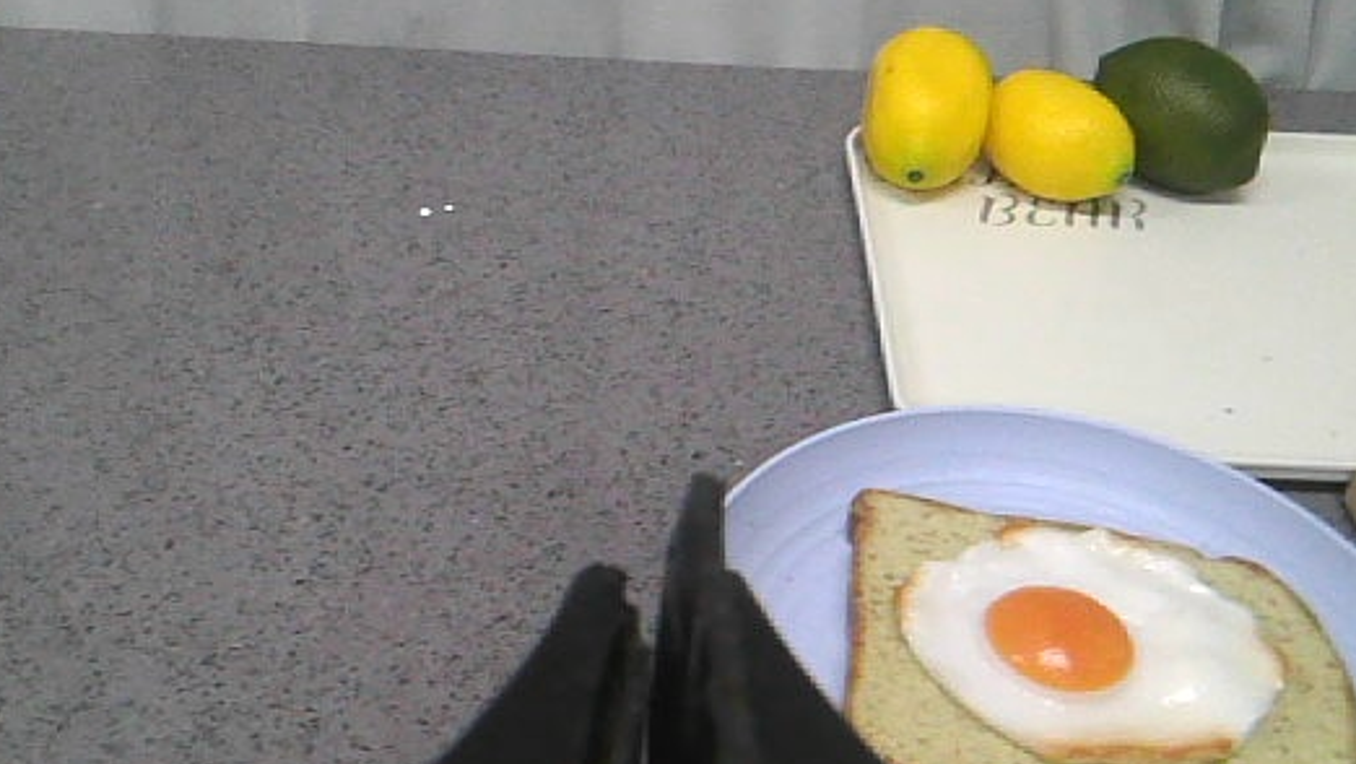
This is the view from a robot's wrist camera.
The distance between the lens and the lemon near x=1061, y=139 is 59.4 centimetres.
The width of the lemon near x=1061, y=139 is 6.6 centimetres.
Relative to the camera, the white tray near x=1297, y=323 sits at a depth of 55.0 centimetres.
